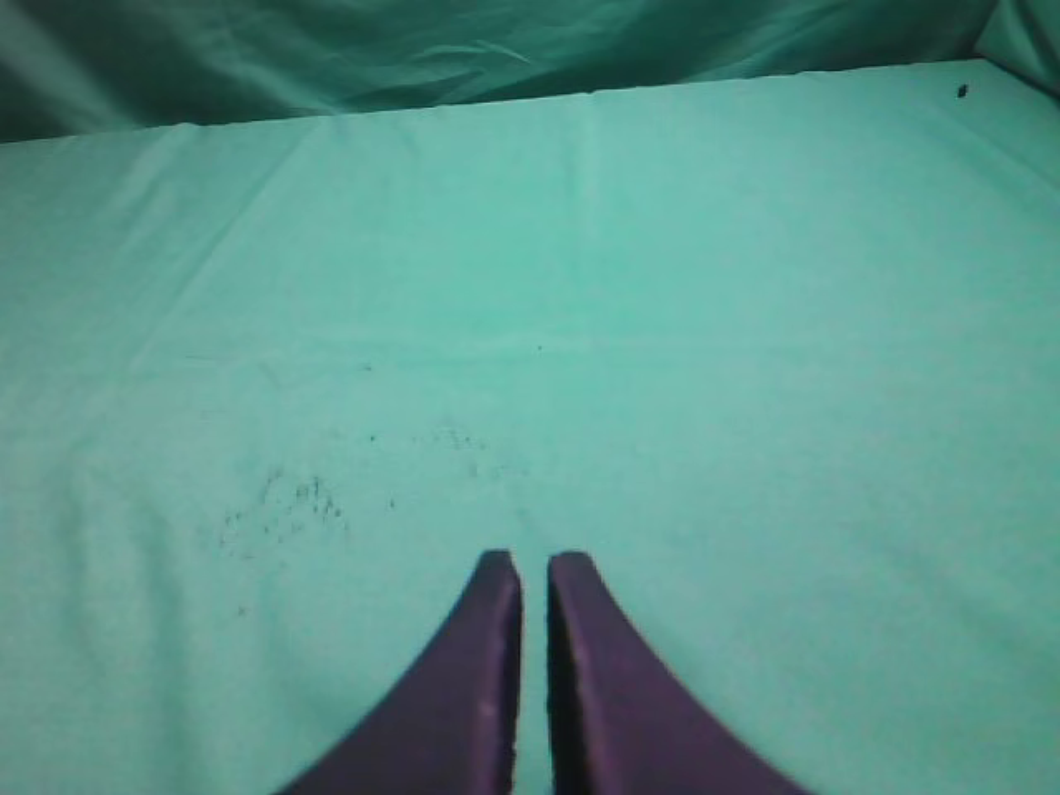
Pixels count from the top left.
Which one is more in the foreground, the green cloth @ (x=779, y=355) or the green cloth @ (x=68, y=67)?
the green cloth @ (x=779, y=355)
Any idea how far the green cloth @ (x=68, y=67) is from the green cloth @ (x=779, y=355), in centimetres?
approx. 67.9 centimetres
